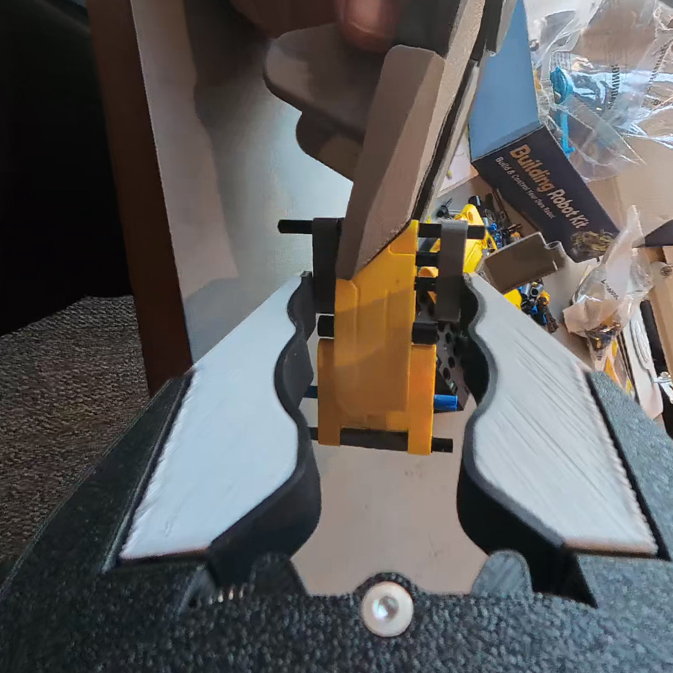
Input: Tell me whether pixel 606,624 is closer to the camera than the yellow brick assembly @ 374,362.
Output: yes
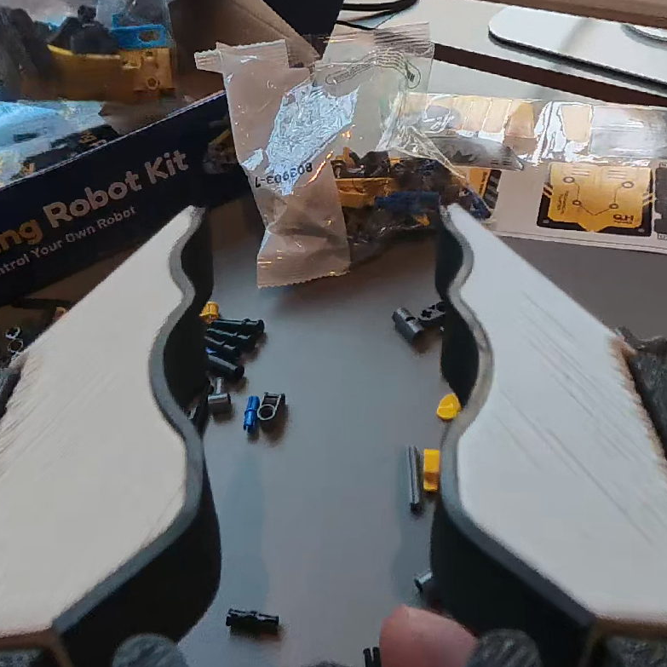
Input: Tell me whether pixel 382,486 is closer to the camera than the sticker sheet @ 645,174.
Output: yes
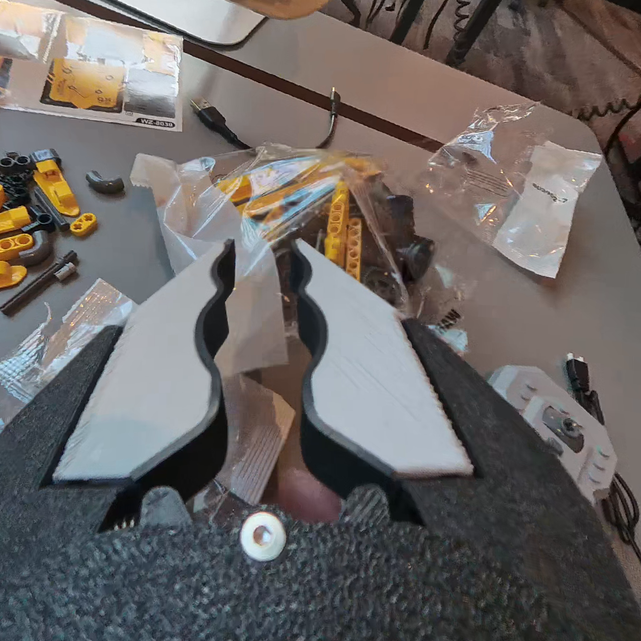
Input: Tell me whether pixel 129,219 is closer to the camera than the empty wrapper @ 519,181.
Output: yes
